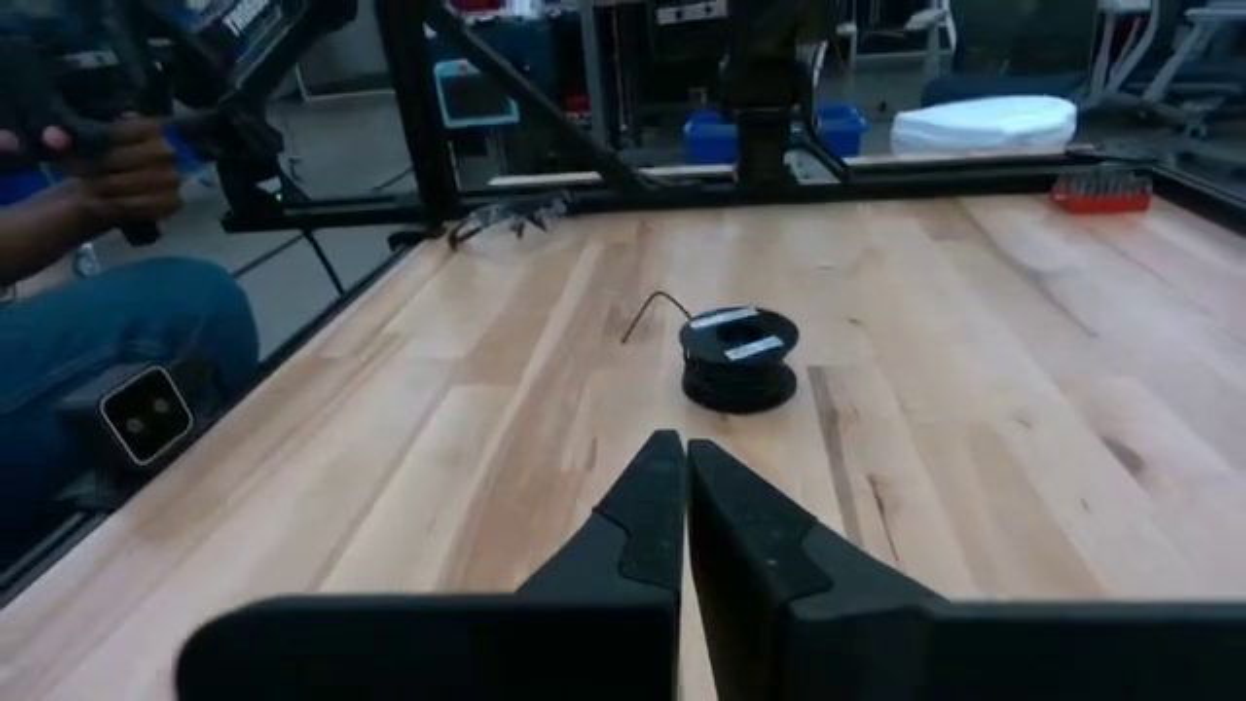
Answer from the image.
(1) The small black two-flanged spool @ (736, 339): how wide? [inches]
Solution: 2.1 inches
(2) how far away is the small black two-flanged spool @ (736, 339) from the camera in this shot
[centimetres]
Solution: 36.8 centimetres
